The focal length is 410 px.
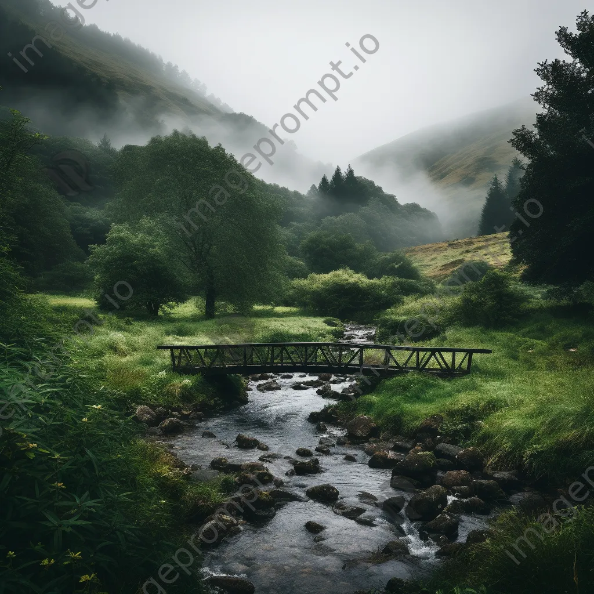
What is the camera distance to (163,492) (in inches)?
352

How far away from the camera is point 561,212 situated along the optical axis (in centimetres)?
2214

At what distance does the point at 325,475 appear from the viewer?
39.1 feet

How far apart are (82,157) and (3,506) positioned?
8823 cm

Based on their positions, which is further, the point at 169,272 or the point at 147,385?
the point at 169,272

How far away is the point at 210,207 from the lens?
32.5 meters

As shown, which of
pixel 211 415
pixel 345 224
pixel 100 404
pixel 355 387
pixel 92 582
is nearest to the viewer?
pixel 92 582

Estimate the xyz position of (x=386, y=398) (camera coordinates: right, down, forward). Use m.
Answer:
(3.68, 4.18, 16.86)

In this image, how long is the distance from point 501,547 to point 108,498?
5.74 m

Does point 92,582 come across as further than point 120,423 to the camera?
No

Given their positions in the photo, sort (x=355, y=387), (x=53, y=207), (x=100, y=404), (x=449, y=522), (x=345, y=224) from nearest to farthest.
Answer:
1. (x=100, y=404)
2. (x=449, y=522)
3. (x=355, y=387)
4. (x=53, y=207)
5. (x=345, y=224)

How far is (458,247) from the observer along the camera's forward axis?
67625 mm

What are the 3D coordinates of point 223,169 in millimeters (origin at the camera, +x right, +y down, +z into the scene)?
(-5967, -10320, 32938)

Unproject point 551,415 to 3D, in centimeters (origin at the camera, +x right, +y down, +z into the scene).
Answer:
(730, 338, 1170)

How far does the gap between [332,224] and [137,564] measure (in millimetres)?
73417

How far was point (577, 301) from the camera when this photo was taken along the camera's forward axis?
2541 centimetres

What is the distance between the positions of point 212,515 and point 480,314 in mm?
22697

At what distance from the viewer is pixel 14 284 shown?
737 centimetres

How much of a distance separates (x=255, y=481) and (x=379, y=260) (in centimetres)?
4895

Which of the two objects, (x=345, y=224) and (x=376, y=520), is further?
(x=345, y=224)

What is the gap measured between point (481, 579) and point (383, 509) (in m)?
4.14

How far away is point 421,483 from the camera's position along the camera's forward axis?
11172 millimetres

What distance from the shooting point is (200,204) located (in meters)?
32.5
